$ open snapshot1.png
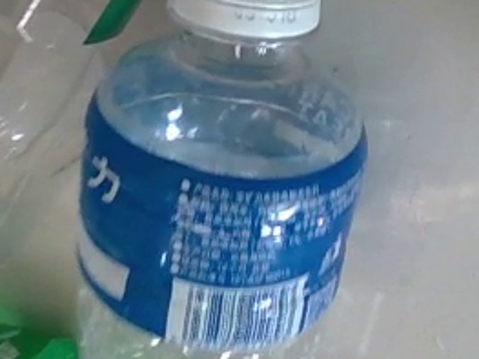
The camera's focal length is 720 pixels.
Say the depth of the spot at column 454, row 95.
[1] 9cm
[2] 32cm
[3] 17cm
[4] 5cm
3
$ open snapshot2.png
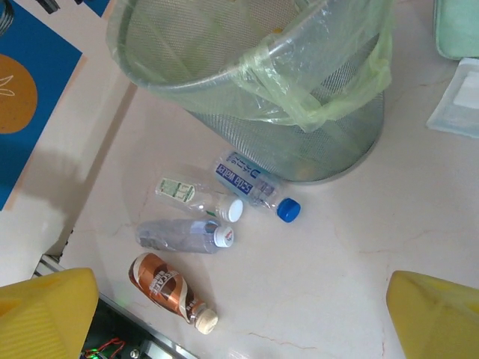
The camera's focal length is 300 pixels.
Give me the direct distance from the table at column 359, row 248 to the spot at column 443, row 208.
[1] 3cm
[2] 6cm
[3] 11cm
3
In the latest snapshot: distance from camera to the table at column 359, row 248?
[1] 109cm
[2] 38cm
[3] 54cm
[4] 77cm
2
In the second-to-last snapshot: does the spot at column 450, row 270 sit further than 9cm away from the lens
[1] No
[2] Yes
2
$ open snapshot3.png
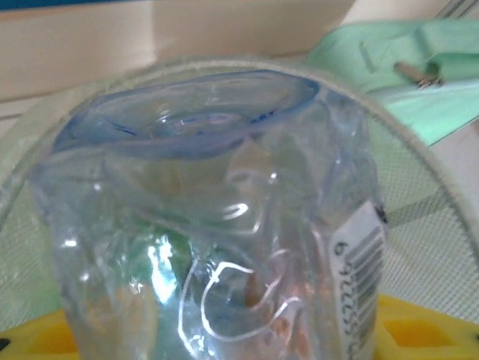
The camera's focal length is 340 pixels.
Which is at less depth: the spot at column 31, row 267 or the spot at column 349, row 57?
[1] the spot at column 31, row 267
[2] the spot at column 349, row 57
1
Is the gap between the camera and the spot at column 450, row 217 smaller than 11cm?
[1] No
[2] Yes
1
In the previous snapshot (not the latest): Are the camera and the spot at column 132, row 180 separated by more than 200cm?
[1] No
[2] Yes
1
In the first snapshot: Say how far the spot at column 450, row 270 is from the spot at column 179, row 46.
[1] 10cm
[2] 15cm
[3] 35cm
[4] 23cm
1
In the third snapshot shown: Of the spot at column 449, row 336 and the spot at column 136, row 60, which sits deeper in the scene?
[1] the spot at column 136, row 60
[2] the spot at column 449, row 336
1
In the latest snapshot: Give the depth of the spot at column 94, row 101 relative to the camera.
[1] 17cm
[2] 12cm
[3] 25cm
1
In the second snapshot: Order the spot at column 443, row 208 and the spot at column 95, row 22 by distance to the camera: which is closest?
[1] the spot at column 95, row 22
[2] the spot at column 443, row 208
2
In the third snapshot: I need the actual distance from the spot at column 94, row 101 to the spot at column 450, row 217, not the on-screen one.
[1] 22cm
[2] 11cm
1
